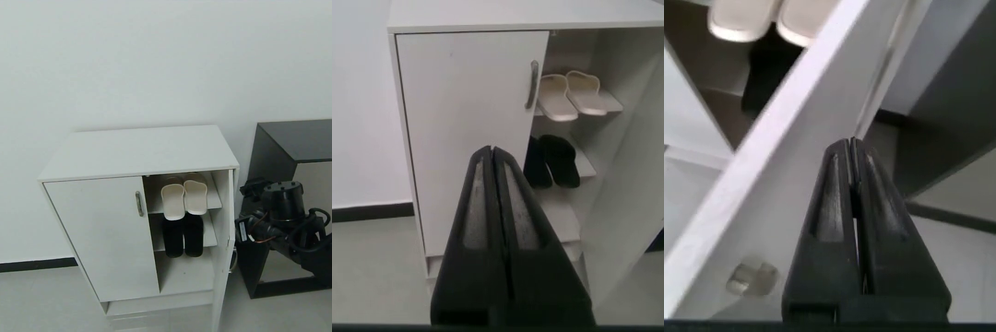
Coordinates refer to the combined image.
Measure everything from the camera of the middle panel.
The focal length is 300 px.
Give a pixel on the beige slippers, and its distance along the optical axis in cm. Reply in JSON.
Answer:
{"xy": [574, 92], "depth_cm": 77.6}

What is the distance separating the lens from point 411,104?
1.786ft

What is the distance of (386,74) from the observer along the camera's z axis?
2.583 feet

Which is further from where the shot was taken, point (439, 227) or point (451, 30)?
point (439, 227)

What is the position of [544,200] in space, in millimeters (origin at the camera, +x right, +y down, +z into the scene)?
(162, 124, 1110)

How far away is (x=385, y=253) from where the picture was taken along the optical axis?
1052 millimetres

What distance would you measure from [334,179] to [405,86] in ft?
2.113

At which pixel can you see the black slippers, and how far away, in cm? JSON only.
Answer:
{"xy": [552, 158], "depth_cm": 92.7}

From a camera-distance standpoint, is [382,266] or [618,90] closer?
[618,90]

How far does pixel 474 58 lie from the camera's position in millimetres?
521

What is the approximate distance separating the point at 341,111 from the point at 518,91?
0.548m

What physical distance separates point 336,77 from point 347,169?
332 millimetres

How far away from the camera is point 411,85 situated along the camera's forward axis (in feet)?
1.706

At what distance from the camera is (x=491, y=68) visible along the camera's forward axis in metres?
0.543

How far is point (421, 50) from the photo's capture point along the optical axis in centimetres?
48.6

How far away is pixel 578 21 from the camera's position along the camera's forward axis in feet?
1.730

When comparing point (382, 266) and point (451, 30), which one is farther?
point (382, 266)

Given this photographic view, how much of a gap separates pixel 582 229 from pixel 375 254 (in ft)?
2.370

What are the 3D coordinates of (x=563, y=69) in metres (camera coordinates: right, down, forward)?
(0.187, -0.283, 0.916)
